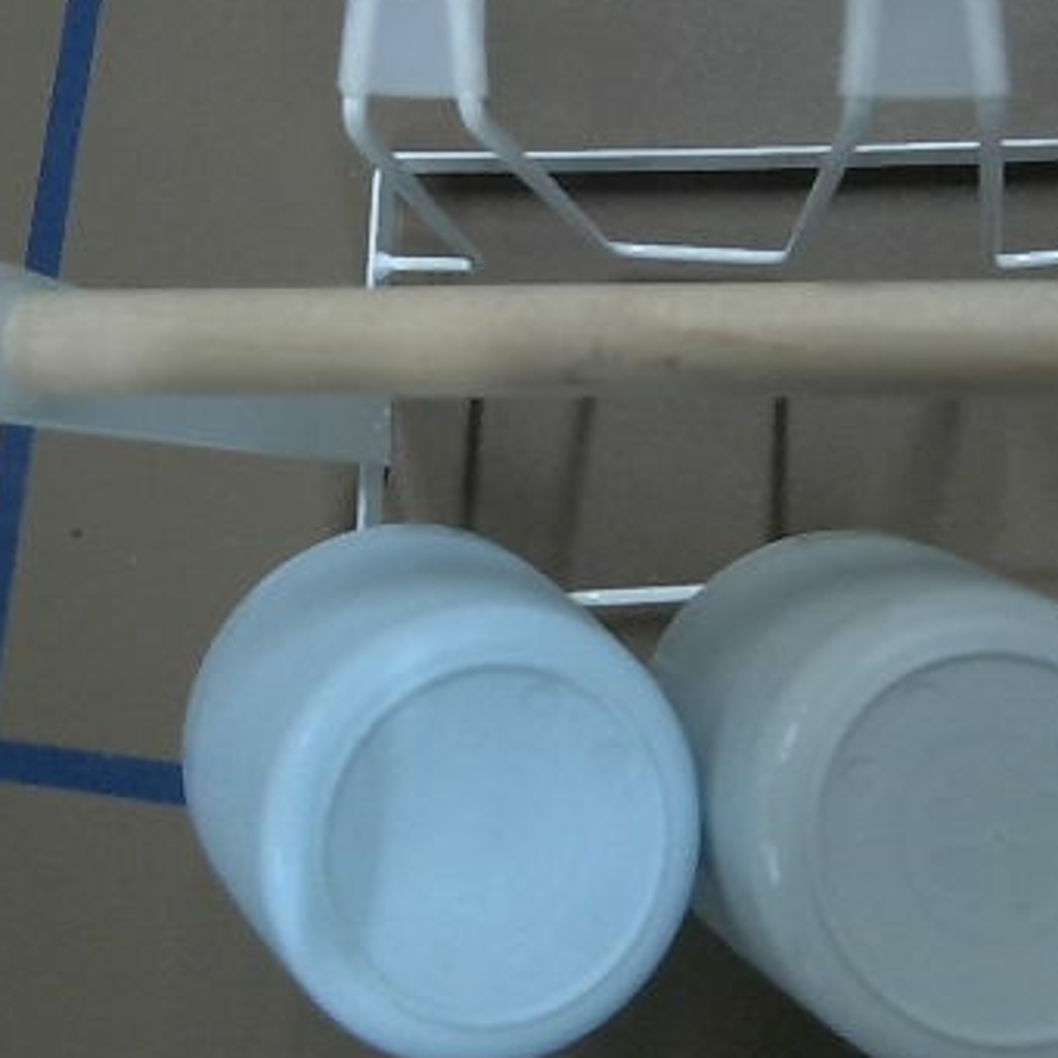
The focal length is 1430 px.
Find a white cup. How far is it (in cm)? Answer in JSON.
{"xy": [442, 777], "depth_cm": 17.7}
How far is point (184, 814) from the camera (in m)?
0.344
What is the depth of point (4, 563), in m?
0.361
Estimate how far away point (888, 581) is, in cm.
18.8
